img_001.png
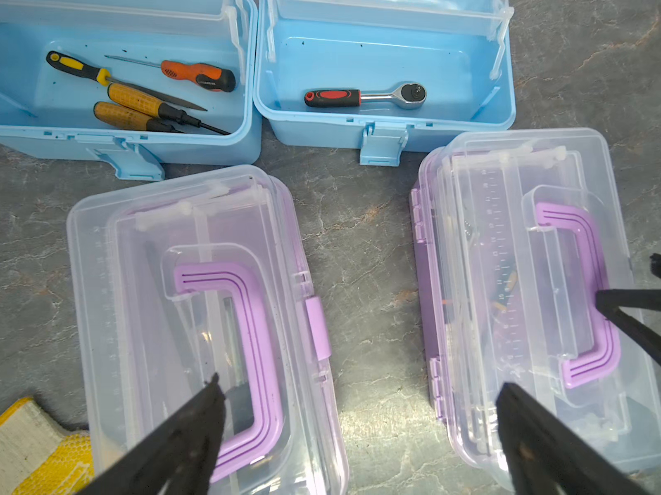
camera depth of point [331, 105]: 33.5 centimeters
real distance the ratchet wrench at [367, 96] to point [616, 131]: 35.7 centimeters
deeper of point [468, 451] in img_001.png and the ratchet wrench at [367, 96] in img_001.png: the ratchet wrench at [367, 96] in img_001.png
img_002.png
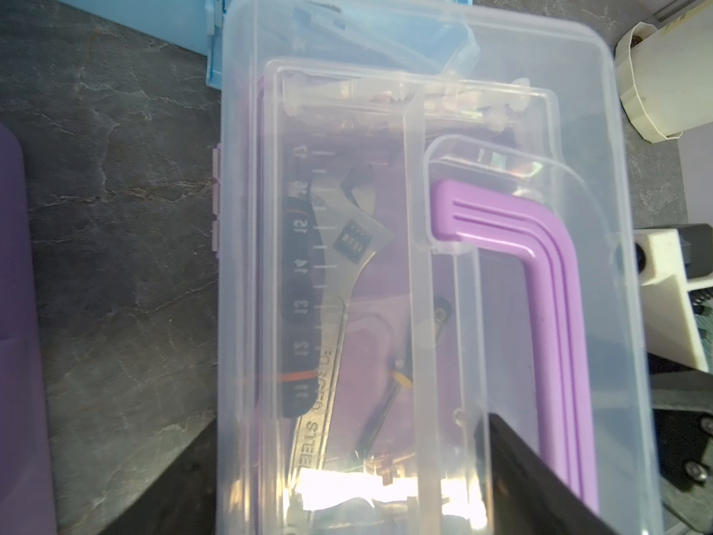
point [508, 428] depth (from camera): 8.7 centimeters
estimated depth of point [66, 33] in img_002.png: 16.2 centimeters
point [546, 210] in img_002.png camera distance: 9.2 centimeters
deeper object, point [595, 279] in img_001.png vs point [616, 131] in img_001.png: point [616, 131] in img_001.png
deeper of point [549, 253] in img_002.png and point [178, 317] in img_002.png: point [178, 317] in img_002.png
